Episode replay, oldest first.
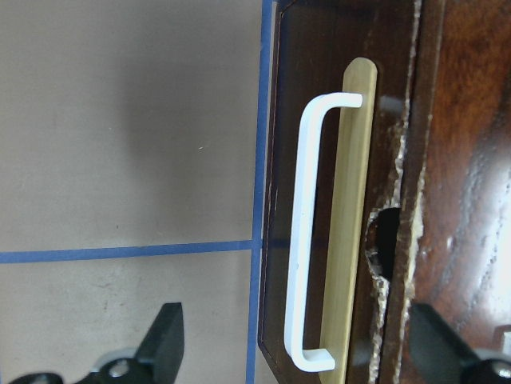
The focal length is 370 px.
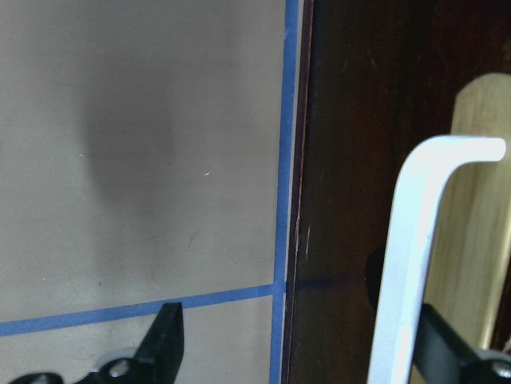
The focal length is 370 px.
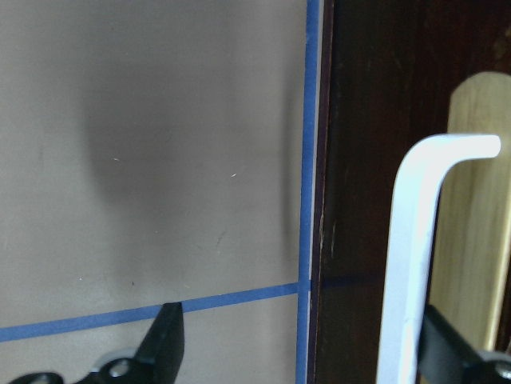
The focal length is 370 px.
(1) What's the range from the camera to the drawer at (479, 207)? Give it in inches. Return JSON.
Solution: {"answer_in": 5.7}
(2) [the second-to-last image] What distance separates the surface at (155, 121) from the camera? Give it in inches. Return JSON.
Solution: {"answer_in": 9.6}
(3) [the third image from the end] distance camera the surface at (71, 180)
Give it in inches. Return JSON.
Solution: {"answer_in": 12.8}
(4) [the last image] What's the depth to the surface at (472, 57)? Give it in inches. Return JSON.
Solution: {"answer_in": 6.3}
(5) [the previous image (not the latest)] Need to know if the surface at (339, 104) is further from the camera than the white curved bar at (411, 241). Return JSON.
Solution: {"answer": true}
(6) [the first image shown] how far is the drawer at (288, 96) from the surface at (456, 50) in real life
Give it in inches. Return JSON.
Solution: {"answer_in": 6.7}
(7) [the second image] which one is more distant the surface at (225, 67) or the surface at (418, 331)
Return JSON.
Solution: {"answer": "surface at (225, 67)"}
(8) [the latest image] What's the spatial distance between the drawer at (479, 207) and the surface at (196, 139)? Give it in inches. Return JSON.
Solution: {"answer_in": 7.0}
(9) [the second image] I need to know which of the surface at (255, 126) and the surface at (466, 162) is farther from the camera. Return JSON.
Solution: {"answer": "surface at (255, 126)"}
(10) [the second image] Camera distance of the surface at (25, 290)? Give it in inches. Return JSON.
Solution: {"answer_in": 9.6}
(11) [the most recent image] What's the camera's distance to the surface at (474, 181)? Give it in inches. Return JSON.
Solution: {"answer_in": 5.8}
